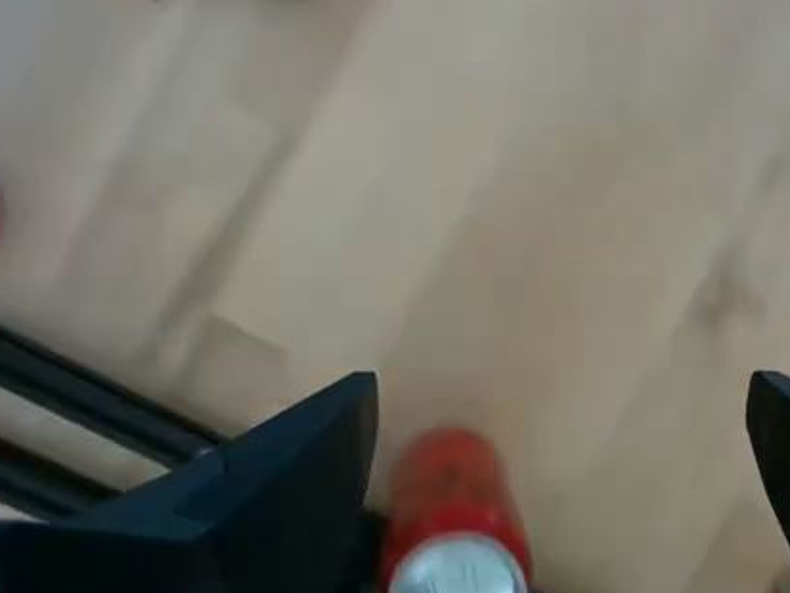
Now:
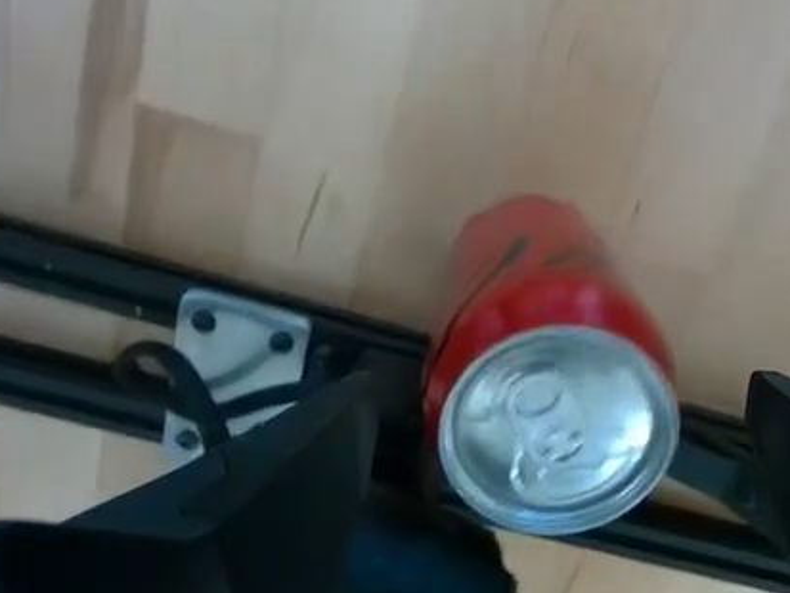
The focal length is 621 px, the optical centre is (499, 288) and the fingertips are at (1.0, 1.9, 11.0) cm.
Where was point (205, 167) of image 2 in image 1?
[244, 364]
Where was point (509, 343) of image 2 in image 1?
[440, 542]
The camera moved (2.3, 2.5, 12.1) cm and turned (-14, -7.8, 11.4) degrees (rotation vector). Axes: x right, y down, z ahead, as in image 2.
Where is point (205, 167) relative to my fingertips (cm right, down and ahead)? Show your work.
Match in image 1: (244, 364)
Lens distortion: small
Corrected for the turn = (244, 364) rotated by (14, 7.8, -11.4) degrees = (344, 251)
Parallax in x = 344 - 205 = 139 px
Pixels from centre = 344 - 499 = -155 px
Depth = (focal length · move right - pixels from centre · move ahead) / parallax = (621 · 2.3 - (-155) · 12.1) / 139 = (1428.3 - (-1875.5)) / 139 = 3303.8 / 139 = 23.8 cm
Right of the camera = (x - centre x) · depth / focal length = (205 - 499) · 23.8 / 621 = -11.3 cm
Down from the camera = (y - centre y) · depth / focal length = (167 - 288) · 23.8 / 621 = -4.6 cm
Offset = (right, down, depth) - fingertips = (-11.3, -4.6, 23.8) - (1.0, 1.9, 11.0) = (-12.3, -6.5, 12.8) cm
Is that point where the fingertips would close? no
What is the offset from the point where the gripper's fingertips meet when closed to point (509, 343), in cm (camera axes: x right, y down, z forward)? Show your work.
Match in image 1: (440, 542)
Lens distortion: small
Corrected for the turn = (440, 542) rotated by (14, 7.8, -11.4) degrees = (559, 377)
Parallax in x = 559 - 509 = 50 px
Pixels from centre = 559 - 499 = 60 px
Depth = (focal length · move right - pixels from centre · move ahead) / parallax = (621 · 2.3 - 60 · 12.1) / 50 = (1428.3 - 726) / 50 = 702.3 / 50 = 14.0 cm
Right of the camera = (x - centre x) · depth / focal length = (509 - 499) · 14.0 / 621 = 0.2 cm
Down from the camera = (y - centre y) · depth / focal length = (343 - 288) · 14.0 / 621 = 1.2 cm
Offset = (right, down, depth) - fingertips = (0.2, 1.2, 14.0) - (1.0, 1.9, 11.0) = (-0.8, -0.7, 3.0) cm
Is that point where the fingertips would close? no
